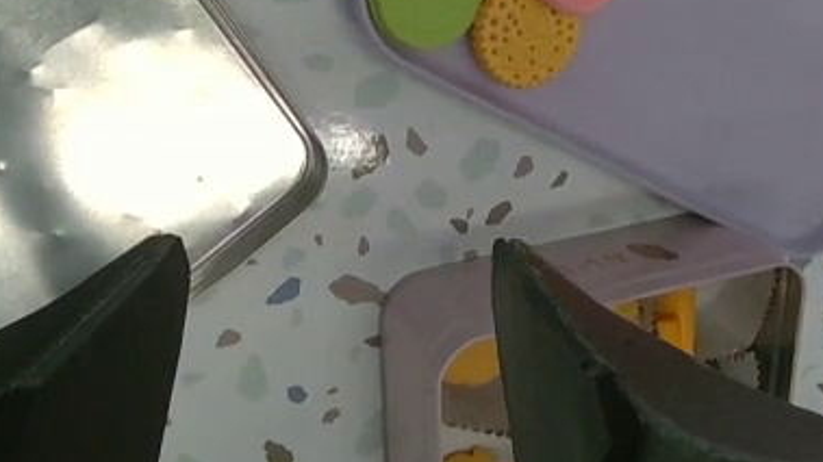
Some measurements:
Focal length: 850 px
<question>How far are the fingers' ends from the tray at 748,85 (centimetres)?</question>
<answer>The tray at 748,85 is 31.3cm away.</answer>
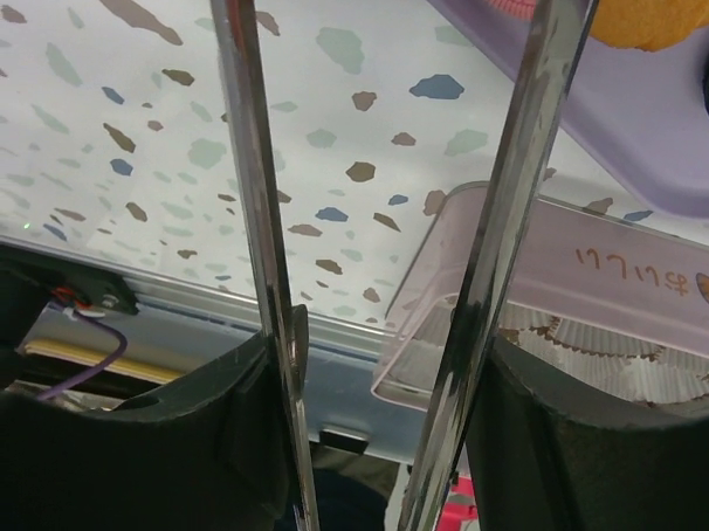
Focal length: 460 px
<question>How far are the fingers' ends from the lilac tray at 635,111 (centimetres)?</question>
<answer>The lilac tray is 11.3cm away.</answer>
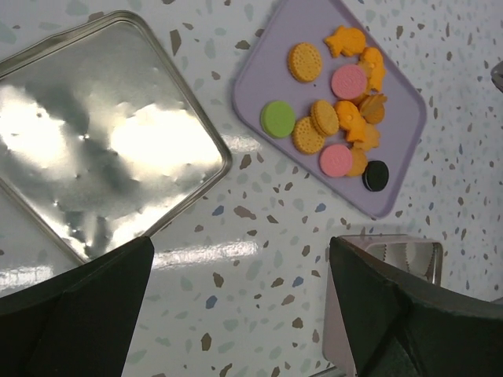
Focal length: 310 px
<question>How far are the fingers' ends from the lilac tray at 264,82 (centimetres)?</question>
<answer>The lilac tray is 26.5cm away.</answer>
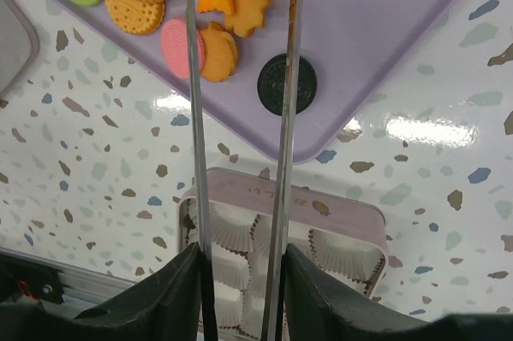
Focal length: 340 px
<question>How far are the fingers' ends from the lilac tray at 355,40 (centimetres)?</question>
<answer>The lilac tray is 18.1cm away.</answer>
